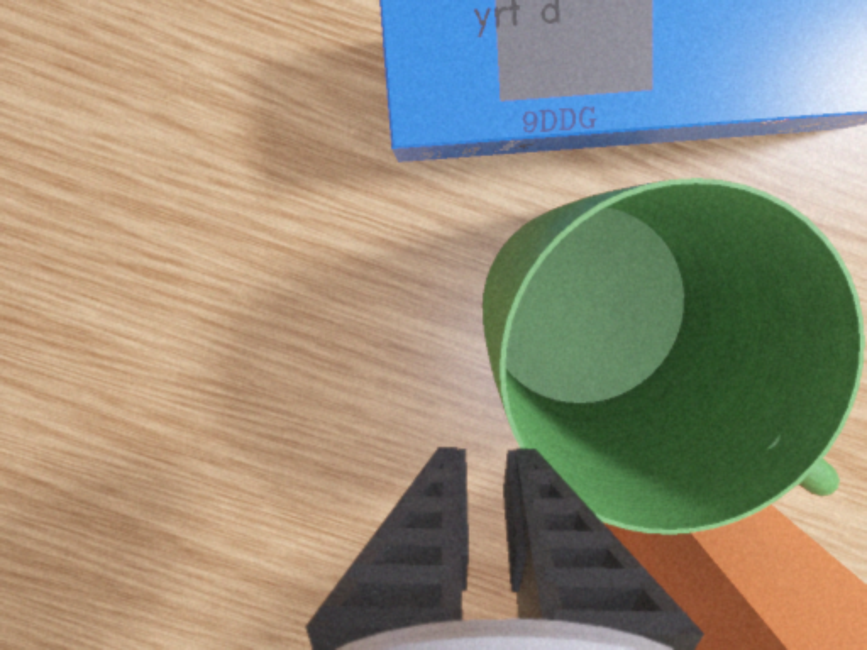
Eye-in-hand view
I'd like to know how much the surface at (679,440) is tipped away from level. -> Around 87°.
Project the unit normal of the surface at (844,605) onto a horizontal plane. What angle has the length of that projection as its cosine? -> Around 0°.
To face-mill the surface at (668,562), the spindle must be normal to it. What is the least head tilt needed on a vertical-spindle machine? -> Around 90°.
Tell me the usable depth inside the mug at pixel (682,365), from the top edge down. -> Around 9.4cm.
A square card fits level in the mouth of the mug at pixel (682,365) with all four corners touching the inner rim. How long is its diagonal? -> Around 8.7cm.
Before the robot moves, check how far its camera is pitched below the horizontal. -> Around 80°.
